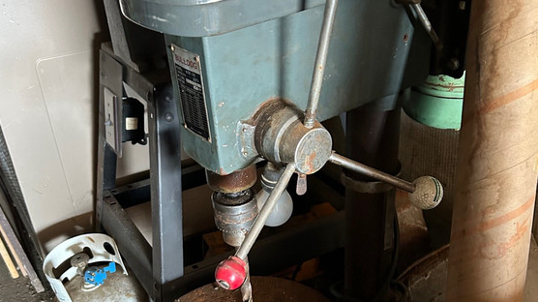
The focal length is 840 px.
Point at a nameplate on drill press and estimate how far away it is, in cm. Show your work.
Pixel: (191, 91)
Opposite edges: (181, 47), (202, 137)
Size in the image = √((202 − 181)² + (137 − 47)²) = 92 px
Real size ≈ 11.1 cm
Depth = focal length × real size / size in the image = 840 × 11.1 / 92 = 101.3 cm
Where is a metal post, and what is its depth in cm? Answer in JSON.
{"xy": [165, 193], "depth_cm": 144.2}
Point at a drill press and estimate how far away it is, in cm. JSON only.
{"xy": [282, 100], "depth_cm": 103.0}
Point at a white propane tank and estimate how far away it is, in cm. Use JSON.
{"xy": [96, 300], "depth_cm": 166.2}
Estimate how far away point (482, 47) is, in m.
0.909
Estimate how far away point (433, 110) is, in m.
1.227
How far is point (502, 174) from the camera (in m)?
0.931
